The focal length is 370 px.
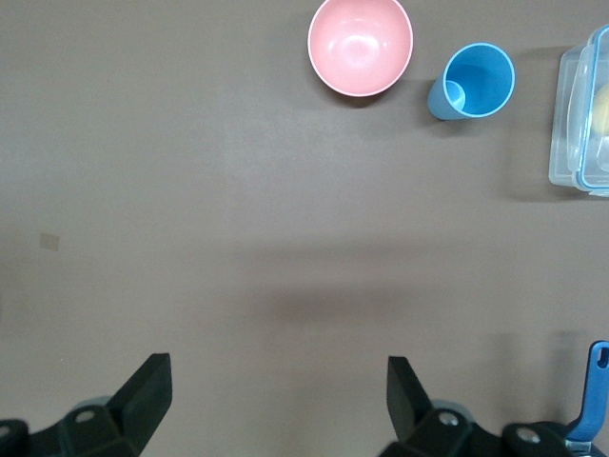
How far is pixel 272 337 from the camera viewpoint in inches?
22.75

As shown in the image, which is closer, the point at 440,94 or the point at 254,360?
the point at 440,94

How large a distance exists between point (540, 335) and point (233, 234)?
0.50 metres

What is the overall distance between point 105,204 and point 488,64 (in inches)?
22.22

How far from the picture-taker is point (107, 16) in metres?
0.52

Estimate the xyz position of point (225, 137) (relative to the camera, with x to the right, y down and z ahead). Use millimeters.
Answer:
(-119, -136, 541)

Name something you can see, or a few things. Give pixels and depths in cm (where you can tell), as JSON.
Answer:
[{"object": "pink bowl", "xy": [360, 45], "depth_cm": 50.7}, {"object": "blue cup", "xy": [472, 82], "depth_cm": 49.7}, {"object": "clear container", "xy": [582, 114]}]

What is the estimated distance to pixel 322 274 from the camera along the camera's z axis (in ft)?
1.85

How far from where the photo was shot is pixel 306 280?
56.5cm

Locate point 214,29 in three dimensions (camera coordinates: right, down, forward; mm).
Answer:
(-132, -287, 523)

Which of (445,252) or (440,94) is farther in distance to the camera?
(445,252)

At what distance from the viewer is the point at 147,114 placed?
0.54 m

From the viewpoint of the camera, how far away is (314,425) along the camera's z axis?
59.6cm

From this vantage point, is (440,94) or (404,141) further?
(404,141)

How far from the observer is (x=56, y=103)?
0.54 metres

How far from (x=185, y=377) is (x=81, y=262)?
0.24m

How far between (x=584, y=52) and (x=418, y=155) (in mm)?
236

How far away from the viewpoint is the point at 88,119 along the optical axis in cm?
54.1
